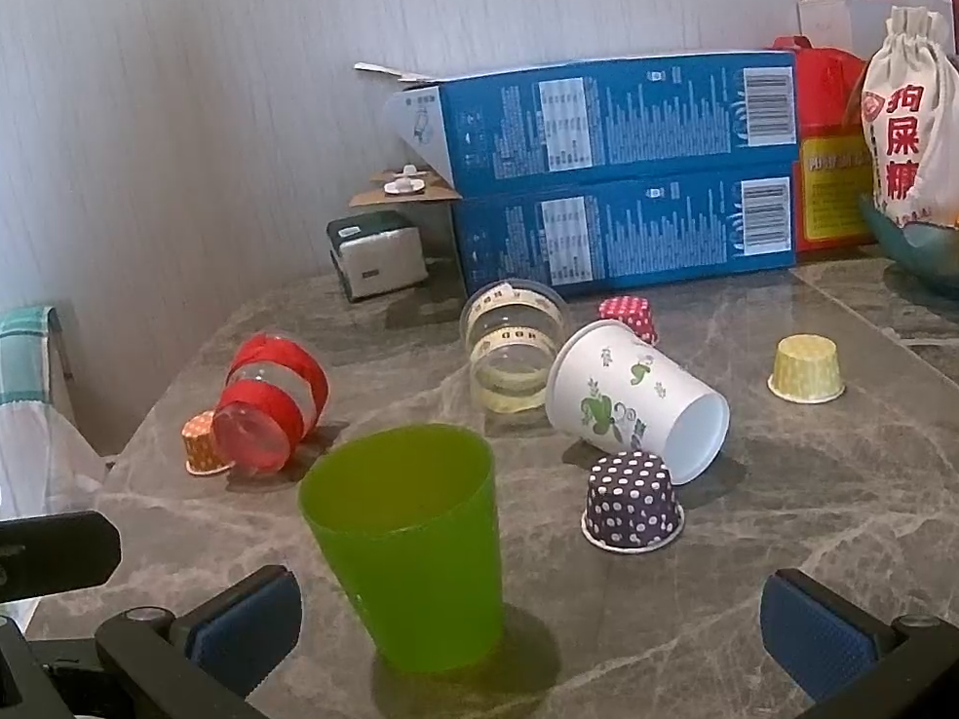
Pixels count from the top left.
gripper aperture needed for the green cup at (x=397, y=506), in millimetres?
63 mm.
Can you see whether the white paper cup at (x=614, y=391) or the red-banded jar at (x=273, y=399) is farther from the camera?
The red-banded jar.
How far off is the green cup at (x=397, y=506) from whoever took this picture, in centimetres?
28.5 cm.
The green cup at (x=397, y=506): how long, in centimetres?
9.8 cm.
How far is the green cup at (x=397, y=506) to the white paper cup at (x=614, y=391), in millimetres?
133 mm.
